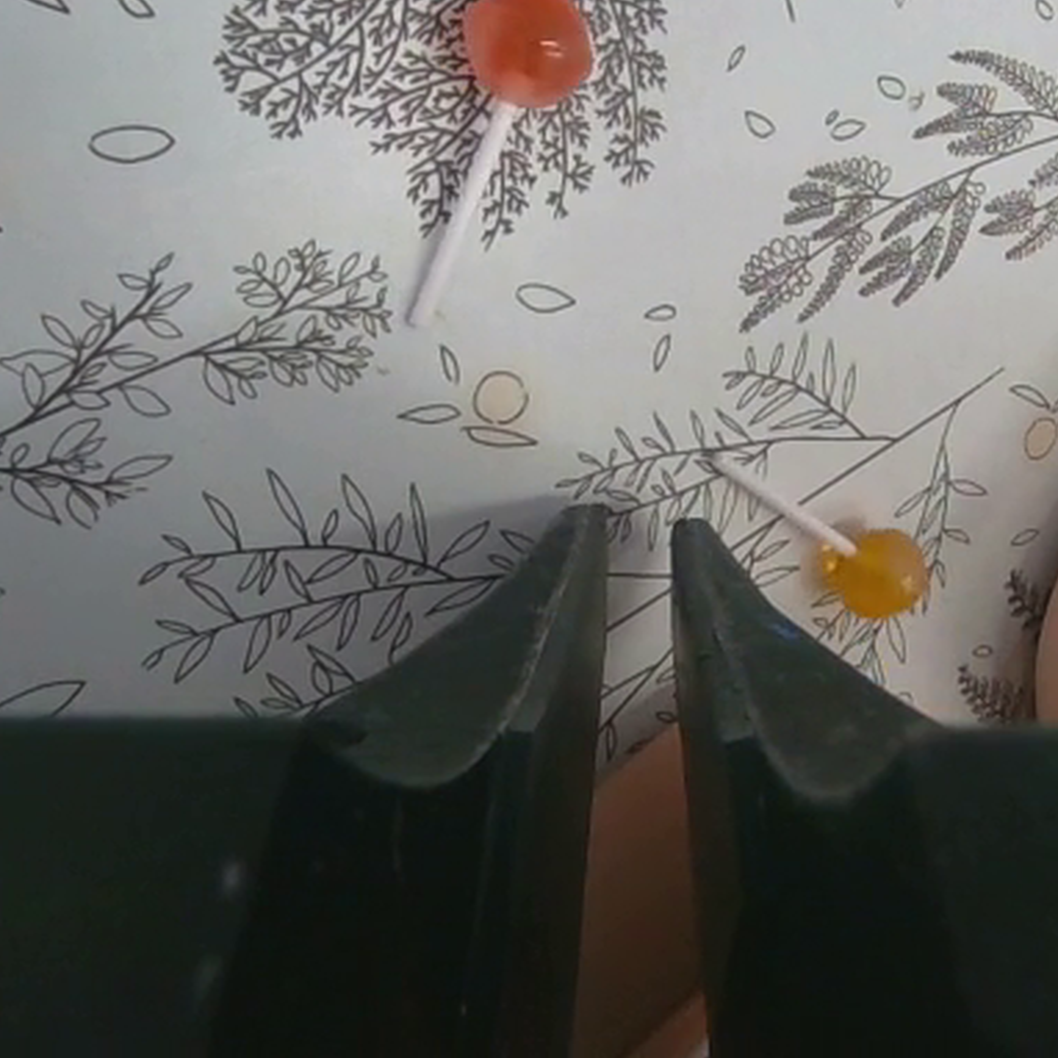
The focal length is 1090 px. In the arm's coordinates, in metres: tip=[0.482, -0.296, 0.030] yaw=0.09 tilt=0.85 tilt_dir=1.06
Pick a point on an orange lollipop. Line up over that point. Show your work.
Orange lollipop: at (530, 48)
Going straight down, the gripper lands at: (614, 526)
Gap right in the image ≈ -0.018 m
Gap up in the image ≈ 0.063 m
Image right, in the arm's axes = (cos(yaw), sin(yaw)) = (cos(0.09), sin(0.09)) = (0.996, 0.090)
Image up, in the arm's axes = (-sin(yaw), cos(yaw)) = (-0.090, 0.996)
Move = gap right * image right + gap up * image up = -0.018 * (0.996, 0.090) + 0.063 * (-0.090, 0.996) = (-0.024, 0.061) m
Target = tip + move = (0.482, -0.296) + (-0.024, 0.061) = (0.458, -0.235) m
Distance to move = sqrt((-0.024)^2 + 0.061^2) = 0.066 m
Lined up to begin with (within 0.02 m)? 0.066 >= 0.02, so no
